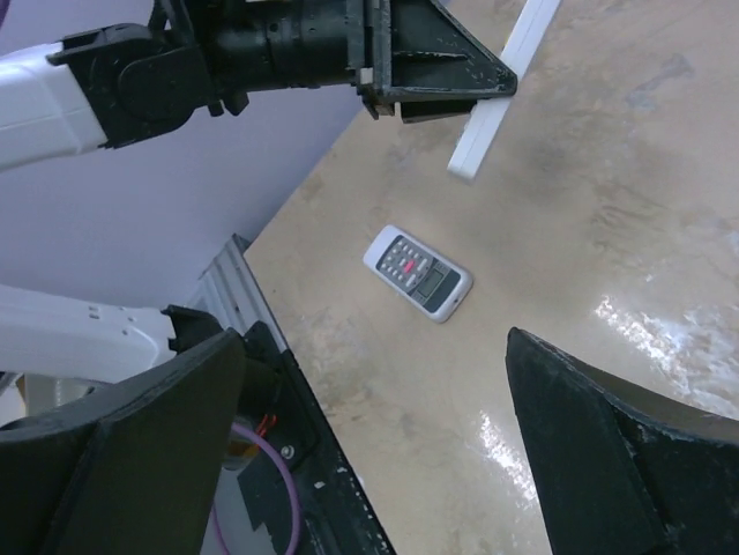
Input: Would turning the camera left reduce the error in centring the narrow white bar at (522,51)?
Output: no
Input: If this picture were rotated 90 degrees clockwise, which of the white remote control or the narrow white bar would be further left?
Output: the white remote control
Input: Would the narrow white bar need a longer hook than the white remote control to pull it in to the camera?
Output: no
